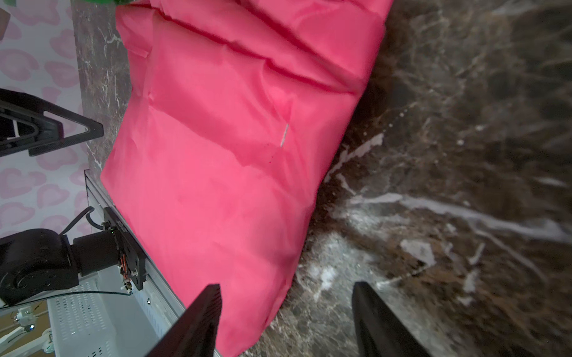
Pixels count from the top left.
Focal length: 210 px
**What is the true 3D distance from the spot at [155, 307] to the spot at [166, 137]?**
about 30.0 centimeters

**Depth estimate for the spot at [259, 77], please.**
about 9.7 centimeters

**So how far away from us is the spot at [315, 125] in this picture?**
about 8.4 centimeters

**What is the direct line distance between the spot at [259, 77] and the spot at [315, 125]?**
about 3.6 centimeters

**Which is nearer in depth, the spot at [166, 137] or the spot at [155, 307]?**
the spot at [166, 137]

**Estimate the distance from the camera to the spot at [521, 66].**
about 7.1 centimeters

